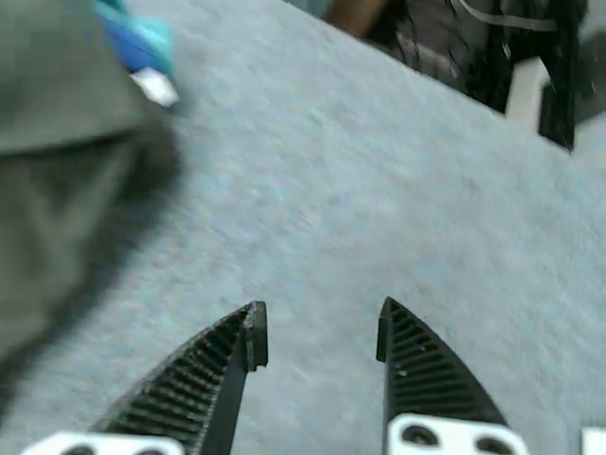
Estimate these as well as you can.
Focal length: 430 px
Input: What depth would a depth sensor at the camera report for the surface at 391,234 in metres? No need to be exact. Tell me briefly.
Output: 0.29m from the camera.
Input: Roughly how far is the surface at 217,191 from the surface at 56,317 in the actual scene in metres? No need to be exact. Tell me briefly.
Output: Best guess: 0.11m.
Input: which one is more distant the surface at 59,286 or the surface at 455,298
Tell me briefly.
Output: The surface at 455,298 is further away.
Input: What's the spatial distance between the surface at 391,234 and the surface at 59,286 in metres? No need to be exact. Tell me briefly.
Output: Around 0.20m.
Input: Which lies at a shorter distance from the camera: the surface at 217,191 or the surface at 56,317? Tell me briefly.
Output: The surface at 56,317 is closer to the camera.
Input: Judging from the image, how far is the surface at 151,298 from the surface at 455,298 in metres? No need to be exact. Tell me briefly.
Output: It comes to 0.20m.
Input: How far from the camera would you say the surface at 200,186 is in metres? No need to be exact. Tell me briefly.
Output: Around 0.27m.
